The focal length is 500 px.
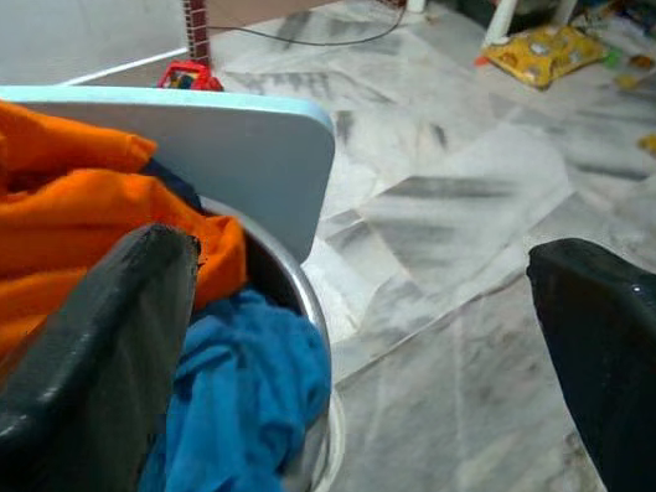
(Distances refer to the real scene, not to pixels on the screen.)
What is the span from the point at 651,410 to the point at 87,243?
249mm

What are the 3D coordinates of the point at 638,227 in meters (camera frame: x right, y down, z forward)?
(0.741, -0.044, 1.204)

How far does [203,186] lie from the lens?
440 mm

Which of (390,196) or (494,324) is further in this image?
(390,196)

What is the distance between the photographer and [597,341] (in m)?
0.08

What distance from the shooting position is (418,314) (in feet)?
3.29

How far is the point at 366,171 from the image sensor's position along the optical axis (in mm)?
1262

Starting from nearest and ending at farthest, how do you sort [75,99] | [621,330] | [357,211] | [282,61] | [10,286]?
[621,330] < [10,286] < [75,99] < [357,211] < [282,61]

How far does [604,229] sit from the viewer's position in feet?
3.90

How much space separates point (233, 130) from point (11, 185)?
18.4cm

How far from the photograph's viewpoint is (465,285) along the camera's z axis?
3.465 ft

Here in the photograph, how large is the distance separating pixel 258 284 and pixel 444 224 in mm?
846

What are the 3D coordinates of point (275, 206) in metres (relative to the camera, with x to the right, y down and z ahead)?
(-0.048, -0.036, 0.462)

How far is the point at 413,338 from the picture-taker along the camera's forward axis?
3.172ft

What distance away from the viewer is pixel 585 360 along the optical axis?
0.08 meters

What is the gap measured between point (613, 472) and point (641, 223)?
1.34 meters

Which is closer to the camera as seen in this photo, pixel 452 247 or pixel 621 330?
pixel 621 330

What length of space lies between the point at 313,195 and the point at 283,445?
0.24 m

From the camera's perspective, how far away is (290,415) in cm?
26.9

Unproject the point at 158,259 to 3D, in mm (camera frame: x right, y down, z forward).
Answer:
(-27, 2, 81)

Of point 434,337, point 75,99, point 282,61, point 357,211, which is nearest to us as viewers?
point 75,99

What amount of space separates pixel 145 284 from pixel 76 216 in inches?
7.75

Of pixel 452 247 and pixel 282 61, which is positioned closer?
pixel 452 247
